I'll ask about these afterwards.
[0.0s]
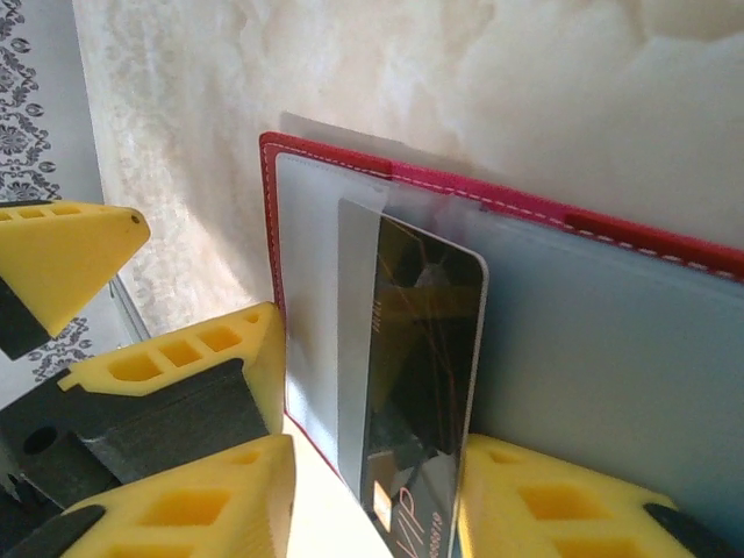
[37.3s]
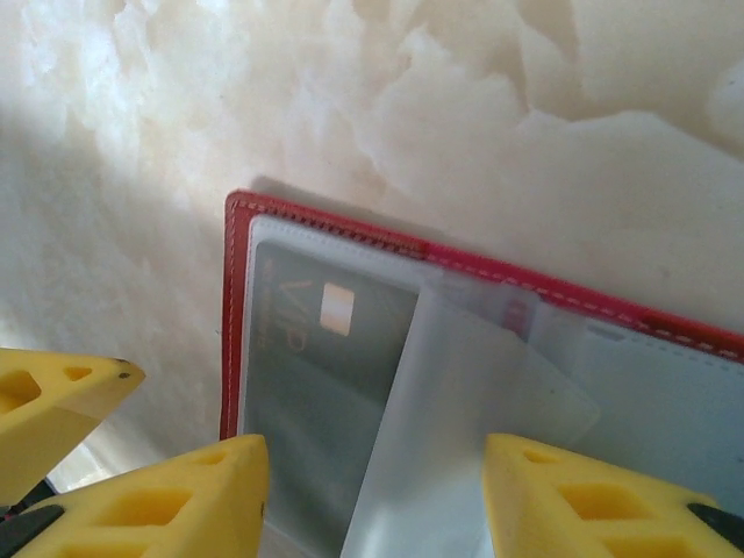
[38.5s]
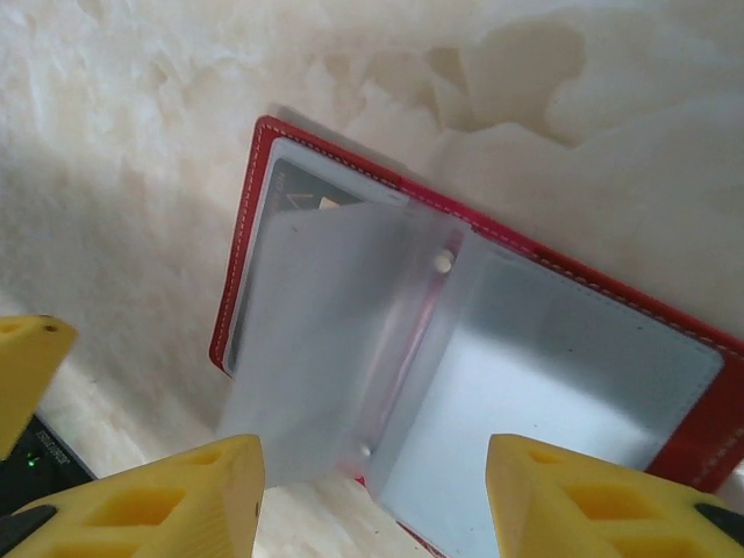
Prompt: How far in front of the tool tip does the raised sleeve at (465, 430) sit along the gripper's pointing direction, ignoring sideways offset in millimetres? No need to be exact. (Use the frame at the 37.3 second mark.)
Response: 6mm

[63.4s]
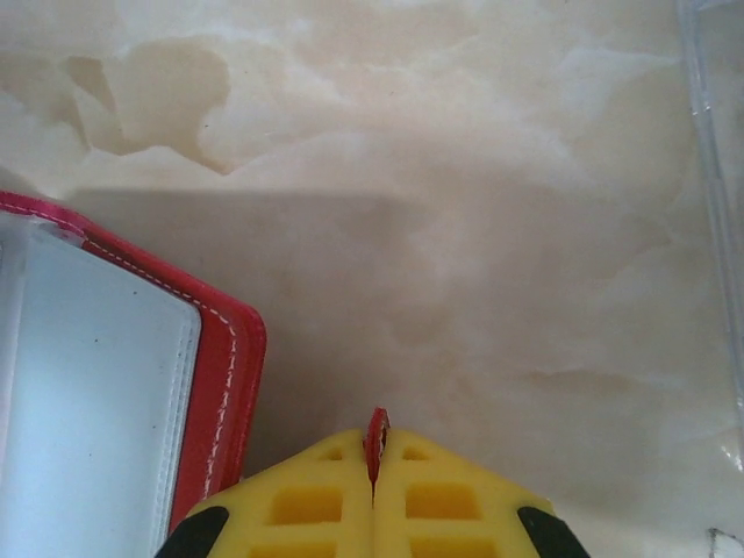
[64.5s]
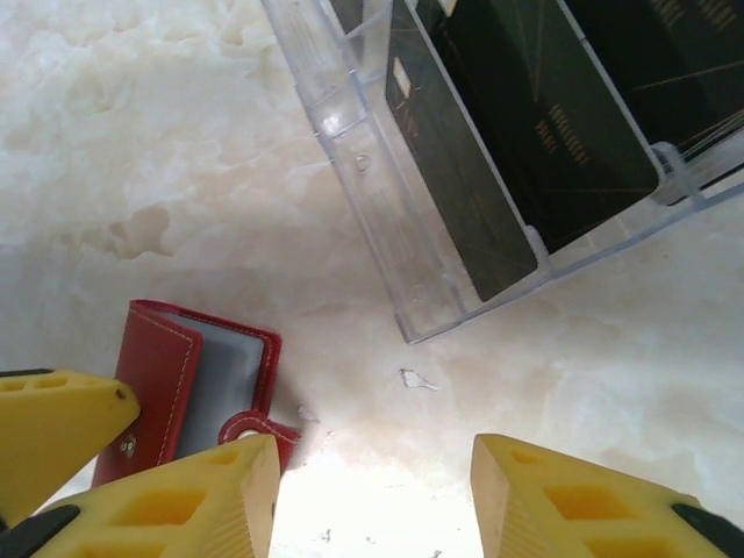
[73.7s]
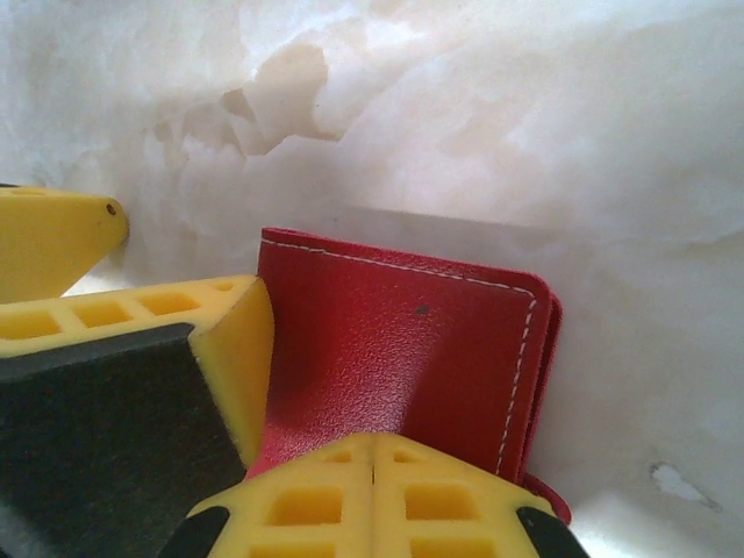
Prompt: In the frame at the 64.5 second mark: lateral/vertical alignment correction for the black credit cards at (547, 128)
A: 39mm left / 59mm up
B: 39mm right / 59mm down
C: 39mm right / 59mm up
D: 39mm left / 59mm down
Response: C

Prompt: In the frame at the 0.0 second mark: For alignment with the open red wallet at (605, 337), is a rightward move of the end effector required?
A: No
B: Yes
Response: B

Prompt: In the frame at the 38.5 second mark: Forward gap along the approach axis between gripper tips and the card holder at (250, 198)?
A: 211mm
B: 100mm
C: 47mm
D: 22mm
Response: B

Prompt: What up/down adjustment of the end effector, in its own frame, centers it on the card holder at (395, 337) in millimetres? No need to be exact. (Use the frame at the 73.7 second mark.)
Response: 19mm up

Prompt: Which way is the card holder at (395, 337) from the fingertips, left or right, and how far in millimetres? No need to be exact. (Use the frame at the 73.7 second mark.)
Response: 5mm right

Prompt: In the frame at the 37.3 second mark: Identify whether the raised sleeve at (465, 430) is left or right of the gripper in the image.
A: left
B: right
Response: B

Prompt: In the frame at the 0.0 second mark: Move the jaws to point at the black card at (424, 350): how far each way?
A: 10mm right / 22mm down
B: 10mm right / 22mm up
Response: B

